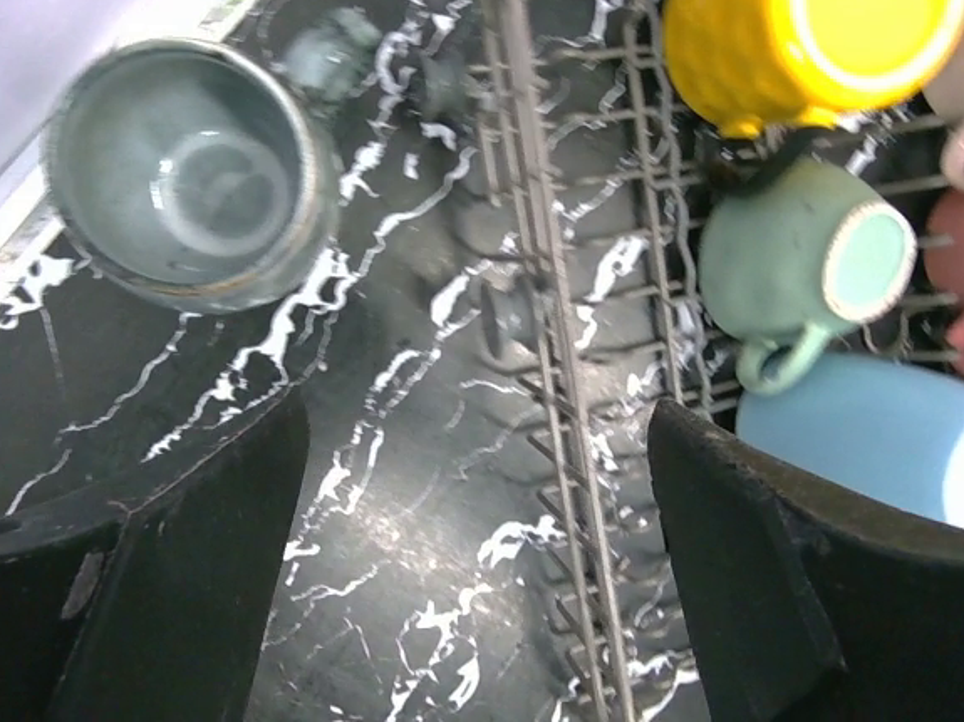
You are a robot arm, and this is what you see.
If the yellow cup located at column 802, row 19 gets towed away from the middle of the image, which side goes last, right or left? left
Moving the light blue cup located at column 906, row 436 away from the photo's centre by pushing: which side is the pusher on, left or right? left
